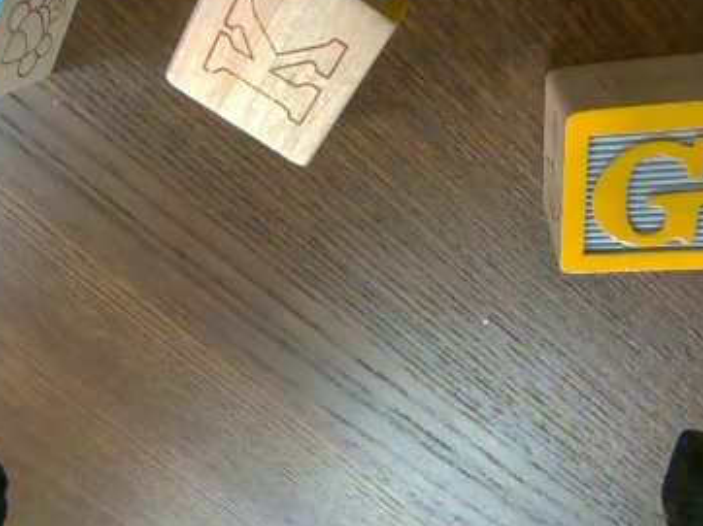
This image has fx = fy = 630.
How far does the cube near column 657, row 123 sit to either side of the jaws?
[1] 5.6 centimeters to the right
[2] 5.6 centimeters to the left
[1] 5.6 centimeters to the right
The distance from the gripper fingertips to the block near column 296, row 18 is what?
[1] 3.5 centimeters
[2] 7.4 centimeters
[2] 7.4 centimeters
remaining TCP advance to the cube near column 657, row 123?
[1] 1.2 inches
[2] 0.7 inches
[1] 1.2 inches
